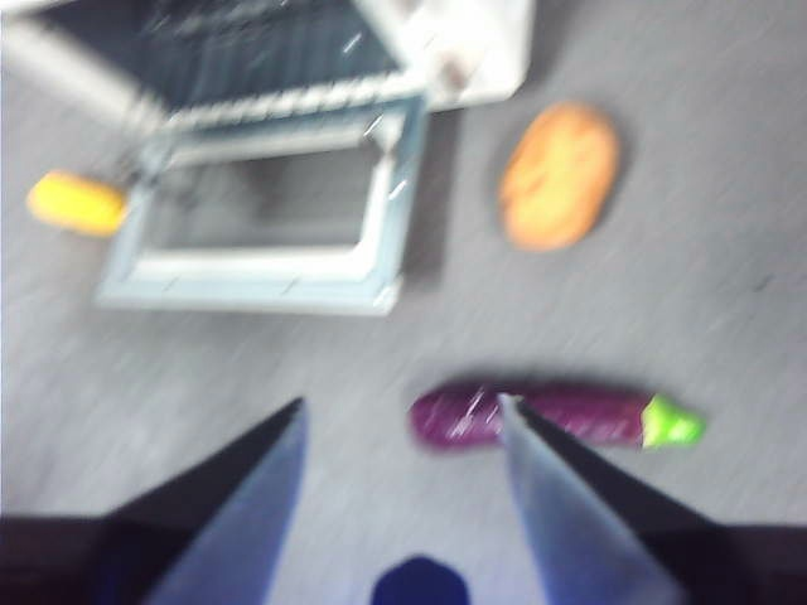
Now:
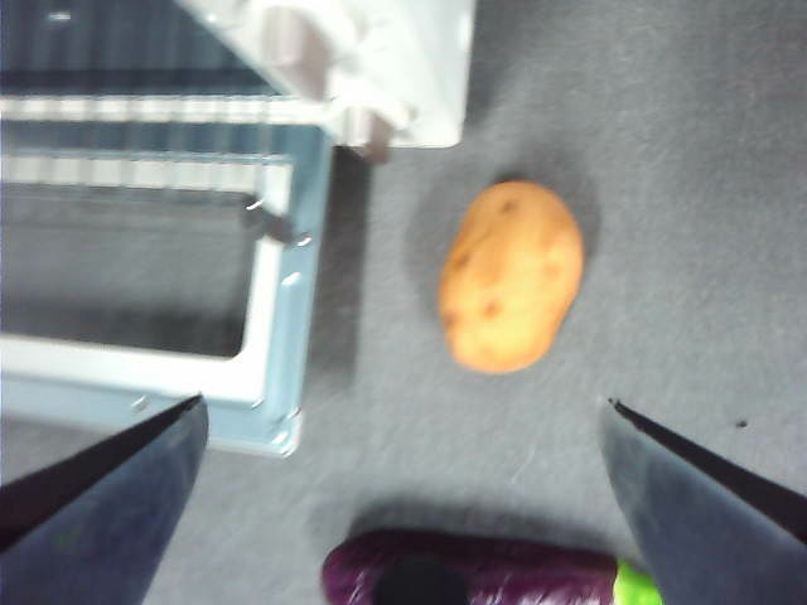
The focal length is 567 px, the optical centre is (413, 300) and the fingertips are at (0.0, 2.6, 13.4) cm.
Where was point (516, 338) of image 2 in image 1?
[562, 222]
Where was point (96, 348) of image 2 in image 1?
[256, 252]
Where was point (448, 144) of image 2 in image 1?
[512, 85]
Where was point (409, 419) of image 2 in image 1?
[483, 307]
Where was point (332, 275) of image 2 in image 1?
[430, 205]
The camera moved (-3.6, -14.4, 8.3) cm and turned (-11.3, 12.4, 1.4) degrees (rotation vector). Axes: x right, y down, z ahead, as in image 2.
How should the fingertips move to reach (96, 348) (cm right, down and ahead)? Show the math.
In image 1: (256, 252)
Lens distortion: small
Without the rotation = (256, 252) rotated by (11.3, -12.4, -1.4) degrees = (100, 131)
Disparity in y = 131 - 348 = -217 px
Pixels from centre = 131 - 300 = -169 px
Depth = (focal length * move down - pixels from centre * move ahead) / disparity = (567 * (-14.4) - (-169) * 8.3) / (-217) = (-8164.8 - (-1402.7)) / (-217) = -6762.1 / (-217) = 31.2 cm
Right of the camera = (x - centre x) * depth / focal length = (96 - 413) * 31.2 / 567 = -17.4 cm
Down from the camera = (y - centre y) * depth / focal length = (348 - 300) * 31.2 / 567 = 2.6 cm
From the fingertips = (right, down, depth) - fingertips = (-17.4, 2.6, 31.2) - (0.0, 2.6, 13.4) = (-17.4, 0.0, 17.8) cm
Between the fingers? no
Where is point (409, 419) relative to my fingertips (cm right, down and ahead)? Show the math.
In image 1: (483, 307)
Lens distortion: small
Without the rotation = (483, 307) rotated by (11.3, -12.4, -1.4) degrees = (358, 193)
Disparity in y = 193 - 419 = -226 px
Pixels from centre = 193 - 300 = -107 px
Depth = (focal length * move down - pixels from centre * move ahead) / disparity = (567 * (-14.4) - (-107) * 8.3) / (-226) = (-8164.8 - (-888.1)) / (-226) = -7276.7 / (-226) = 32.2 cm
Right of the camera = (x - centre x) * depth / focal length = (409 - 413) * 32.2 / 567 = -0.2 cm
Down from the camera = (y - centre y) * depth / focal length = (419 - 300) * 32.2 / 567 = 6.8 cm
From the fingertips = (right, down, depth) - fingertips = (-0.2, 6.8, 32.2) - (0.0, 2.6, 13.4) = (-0.2, 4.2, 18.8) cm
Between the fingers? no
